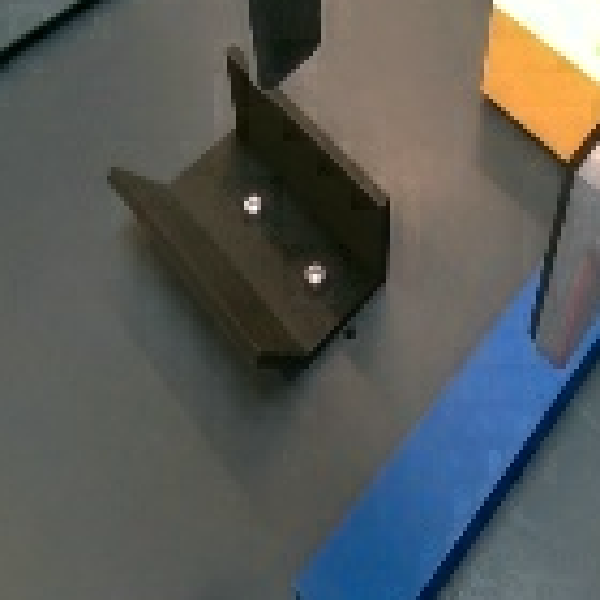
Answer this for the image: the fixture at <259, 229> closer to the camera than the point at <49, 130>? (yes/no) Yes
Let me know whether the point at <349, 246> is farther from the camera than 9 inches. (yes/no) Yes
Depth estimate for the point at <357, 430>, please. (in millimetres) It's about 319 millimetres away.
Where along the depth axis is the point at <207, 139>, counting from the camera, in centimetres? Roughly 41.2 centimetres from the viewpoint.
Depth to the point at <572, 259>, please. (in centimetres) I'd estimate 11.7 centimetres.
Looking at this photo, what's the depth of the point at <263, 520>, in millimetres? 304 millimetres, roughly.
